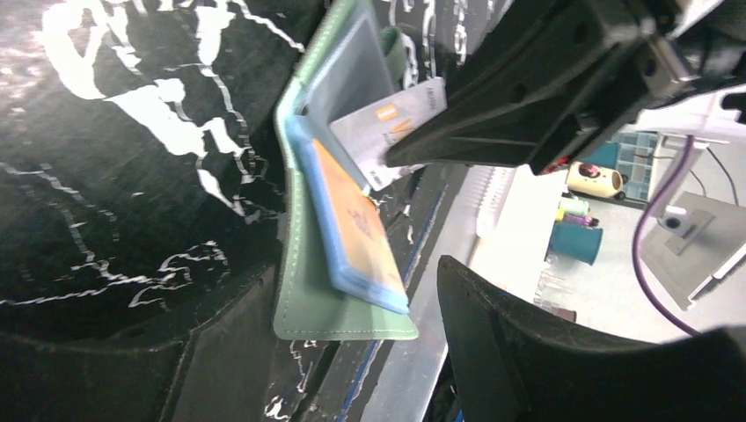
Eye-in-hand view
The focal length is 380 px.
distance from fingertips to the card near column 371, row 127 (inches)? 2.7
